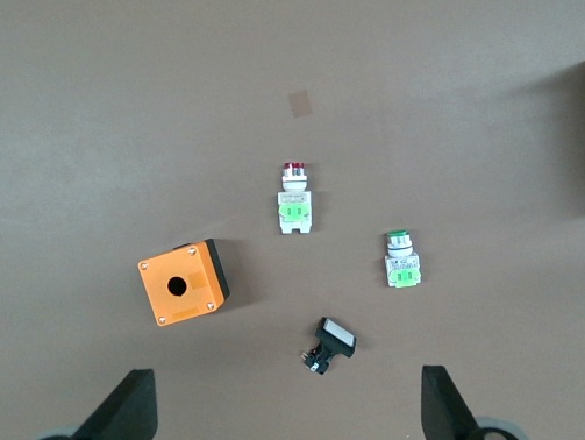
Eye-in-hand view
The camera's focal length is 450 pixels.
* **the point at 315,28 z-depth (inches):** 20.7
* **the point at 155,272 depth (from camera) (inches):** 20.1
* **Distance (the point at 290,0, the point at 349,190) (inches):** 9.3
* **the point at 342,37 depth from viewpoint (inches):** 20.6
